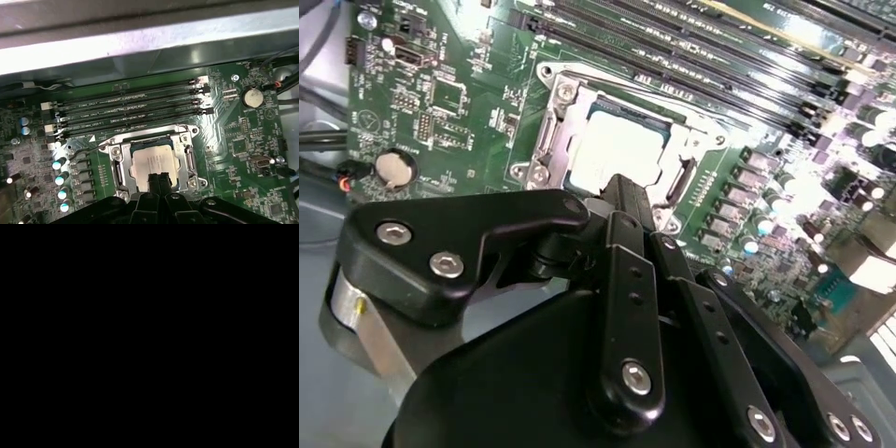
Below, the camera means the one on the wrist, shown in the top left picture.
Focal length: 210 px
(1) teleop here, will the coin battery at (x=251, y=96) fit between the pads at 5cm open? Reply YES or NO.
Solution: YES.
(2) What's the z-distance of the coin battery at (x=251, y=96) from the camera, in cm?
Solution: 21.3cm.
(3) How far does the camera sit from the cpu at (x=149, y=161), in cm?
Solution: 20.3cm.
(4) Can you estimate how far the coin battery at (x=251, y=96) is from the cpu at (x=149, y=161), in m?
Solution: 0.124m.
